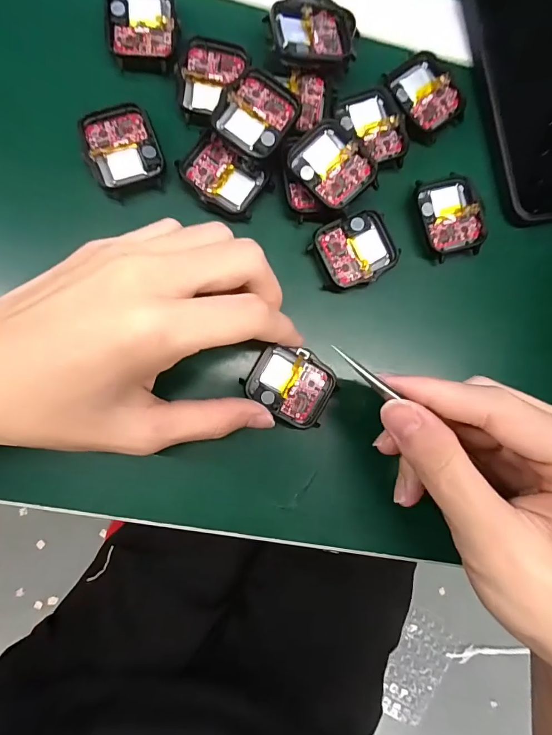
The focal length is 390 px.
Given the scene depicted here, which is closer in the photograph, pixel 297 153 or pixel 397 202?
pixel 297 153

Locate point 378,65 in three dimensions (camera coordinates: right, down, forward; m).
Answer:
(0.060, -0.178, 0.232)

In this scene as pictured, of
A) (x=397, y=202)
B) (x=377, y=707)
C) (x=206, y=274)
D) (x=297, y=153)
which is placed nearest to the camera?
(x=206, y=274)

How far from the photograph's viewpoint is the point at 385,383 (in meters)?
0.18

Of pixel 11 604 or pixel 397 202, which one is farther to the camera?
pixel 11 604

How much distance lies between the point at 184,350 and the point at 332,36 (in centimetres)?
19.7

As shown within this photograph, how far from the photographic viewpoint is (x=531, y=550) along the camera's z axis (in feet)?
0.49

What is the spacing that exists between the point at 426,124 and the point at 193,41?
0.14 metres

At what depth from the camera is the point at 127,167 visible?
0.21 meters

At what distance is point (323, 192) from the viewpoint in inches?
8.38

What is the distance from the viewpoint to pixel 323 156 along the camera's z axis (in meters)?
0.21

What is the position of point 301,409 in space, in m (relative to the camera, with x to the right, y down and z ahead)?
(0.014, 0.023, 0.214)

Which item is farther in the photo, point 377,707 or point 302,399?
point 377,707

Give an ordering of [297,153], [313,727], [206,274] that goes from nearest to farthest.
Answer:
[206,274], [297,153], [313,727]

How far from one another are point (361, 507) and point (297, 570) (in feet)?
0.64

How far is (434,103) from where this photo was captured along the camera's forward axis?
9.12 inches

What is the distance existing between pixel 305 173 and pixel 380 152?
5.0 centimetres

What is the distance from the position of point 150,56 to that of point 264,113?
0.07 meters

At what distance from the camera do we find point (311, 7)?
0.21 meters

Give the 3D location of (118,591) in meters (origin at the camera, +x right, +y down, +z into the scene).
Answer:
(-0.142, 0.204, 0.358)

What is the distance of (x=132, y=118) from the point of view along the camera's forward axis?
0.690 feet

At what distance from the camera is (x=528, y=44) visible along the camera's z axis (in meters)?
0.24

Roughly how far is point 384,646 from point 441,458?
32.5cm
